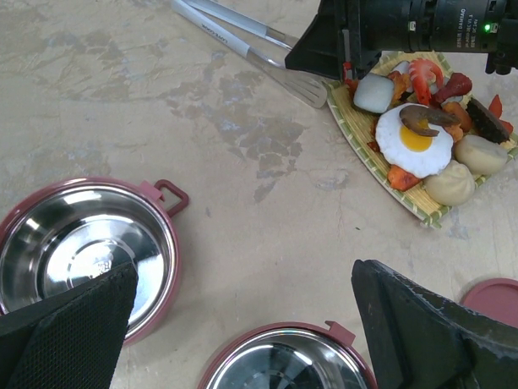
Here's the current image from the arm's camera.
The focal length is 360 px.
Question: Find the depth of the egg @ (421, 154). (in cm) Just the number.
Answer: 41.0

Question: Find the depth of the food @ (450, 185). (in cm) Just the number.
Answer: 41.0

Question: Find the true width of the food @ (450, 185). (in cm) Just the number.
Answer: 5.1

